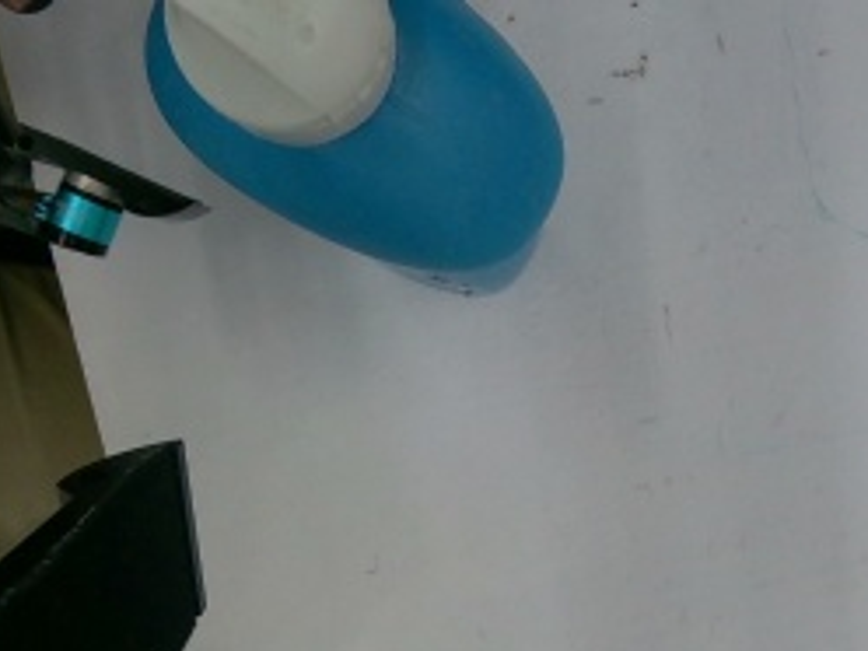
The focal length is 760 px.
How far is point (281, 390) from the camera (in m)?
0.311
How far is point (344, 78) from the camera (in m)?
0.112
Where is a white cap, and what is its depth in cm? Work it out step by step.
Location: (285, 61)
Endpoints: (183, 73), (390, 73)
Size in the image = 390 − 183 = 207 px
True size ≈ 3.1 cm
Depth = focal length × true size / size in the image = 760 × 3.1 / 207 = 11.4 cm
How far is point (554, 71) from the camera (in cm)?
29.2
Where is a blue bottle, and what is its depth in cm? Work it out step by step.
Location: (414, 166)
Endpoints: (190, 147), (561, 147)
Size in the image = 561 − 190 = 371 px
True size ≈ 7.2 cm
Depth = focal length × true size / size in the image = 760 × 7.2 / 371 = 14.7 cm
